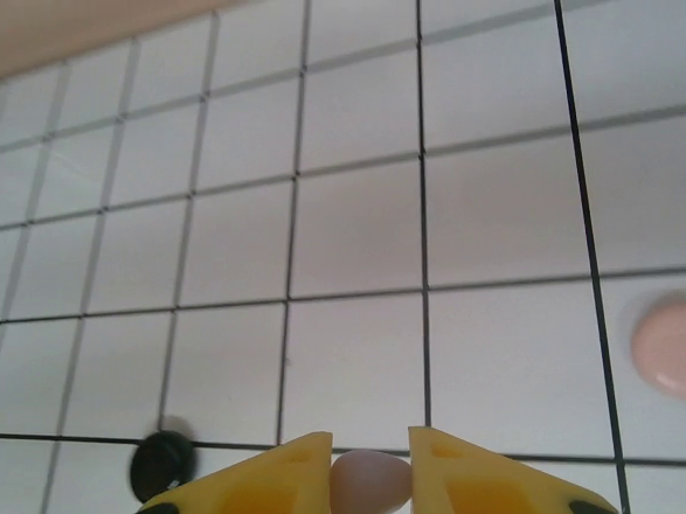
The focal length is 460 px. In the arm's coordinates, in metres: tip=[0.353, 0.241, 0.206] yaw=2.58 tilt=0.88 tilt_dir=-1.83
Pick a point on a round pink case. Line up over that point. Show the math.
Round pink case: pixel (685, 348)
Where the gripper would land: (371, 455)
Offset right in the picture ≈ 0.104 m
Offset up in the picture ≈ 0.047 m
Picture right, in the arm's axes = (cos(yaw), sin(yaw)) = (cos(2.58), sin(2.58)) = (-0.846, 0.533)
Picture up, in the arm's axes = (-sin(yaw), cos(yaw)) = (-0.533, -0.846)
Move = offset right * picture right + offset up * picture up = 0.104 * (-0.846, 0.533) + 0.047 * (-0.533, -0.846) = (-0.113, 0.016) m
Target = tip + move = (0.353, 0.241) + (-0.113, 0.016) = (0.240, 0.257) m
Distance to move = sqrt((-0.113)^2 + 0.016^2) = 0.114 m
Lined up before the move (within 0.02 m)? 0.114 >= 0.02, so no
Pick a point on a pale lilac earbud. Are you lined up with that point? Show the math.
Pale lilac earbud: pixel (368, 481)
Where the gripper would land: (371, 455)
Offset right in the picture ≈ 0.000 m
Offset up in the picture ≈ -0.005 m
Picture right, in the arm's axes = (cos(yaw), sin(yaw)) = (cos(2.58), sin(2.58)) = (-0.846, 0.533)
Picture up, in the arm's axes = (-sin(yaw), cos(yaw)) = (-0.533, -0.846)
Move = offset right * picture right + offset up * picture up = 0.000 * (-0.846, 0.533) + (-0.005) * (-0.533, -0.846) = (0.003, 0.004) m
Target = tip + move = (0.353, 0.241) + (0.003, 0.004) = (0.356, 0.245) m
Distance to move = sqrt(0.003^2 + 0.004^2) = 0.005 m
Lined up (within 0.02 m)? 0.005 < 0.02, so yes
